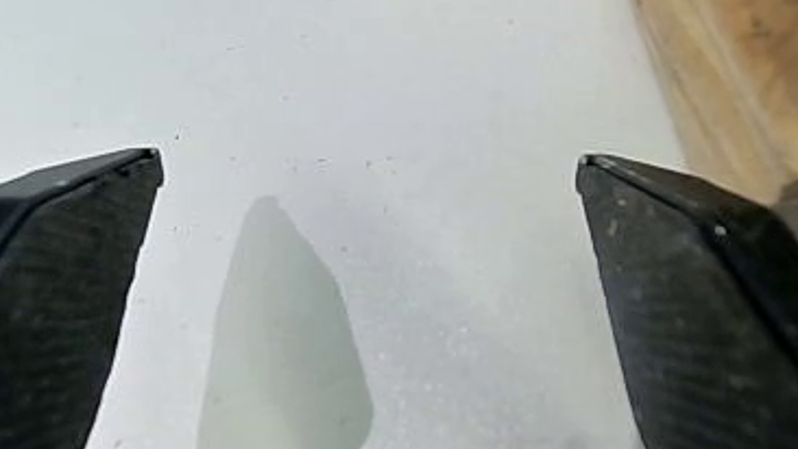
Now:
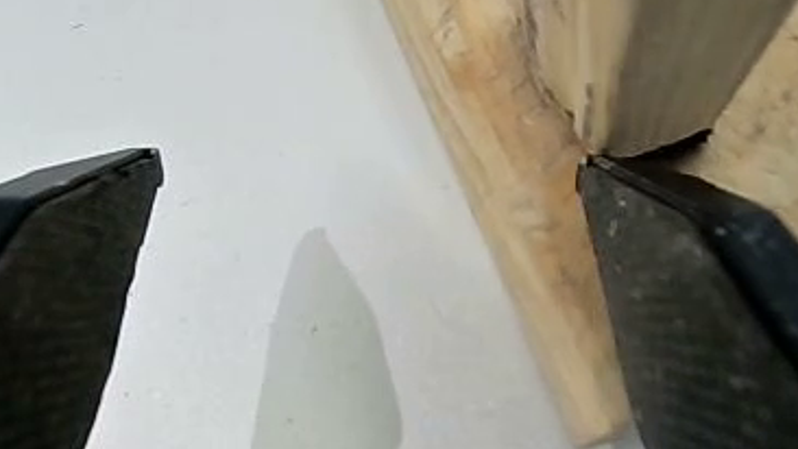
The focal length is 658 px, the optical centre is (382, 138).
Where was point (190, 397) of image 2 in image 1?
[246, 238]
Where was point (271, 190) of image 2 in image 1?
[323, 38]
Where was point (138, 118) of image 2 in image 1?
out of view
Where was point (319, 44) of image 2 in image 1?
out of view
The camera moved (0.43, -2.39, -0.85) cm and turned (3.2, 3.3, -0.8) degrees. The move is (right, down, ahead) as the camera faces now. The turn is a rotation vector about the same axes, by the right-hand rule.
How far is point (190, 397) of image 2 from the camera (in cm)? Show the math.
Match in image 1: (246, 238)
Lens distortion: small
Corrected for the turn = (246, 238) rotated by (-3.2, -3.3, 0.8) degrees = (203, 275)
Shift in y = 275 − 397 = -122 px
Pixels from centre = 275 − 138 = 137 px
Depth = (focal length × move down − pixels from centre × move ahead) / shift = (658 × (-2.39) − 137 × (-0.85)) / (-122) = (-1572.62 − (-116.45)) / (-122) = -1456.17 / (-122) = 11.9 cm
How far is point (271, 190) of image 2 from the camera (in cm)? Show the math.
Match in image 1: (323, 38)
Lens distortion: small
Corrected for the turn = (323, 38) rotated by (-3.2, -3.3, 0.8) degrees = (286, 74)
Shift in y = 74 − 190 = -116 px
Pixels from centre = 74 − 138 = -64 px
Depth = (focal length × move down − pixels from centre × move ahead) / shift = (658 × (-2.39) − (-64) × (-0.85)) / (-116) = (-1572.62 − 54.4) / (-116) = -1627.02 / (-116) = 14.0 cm
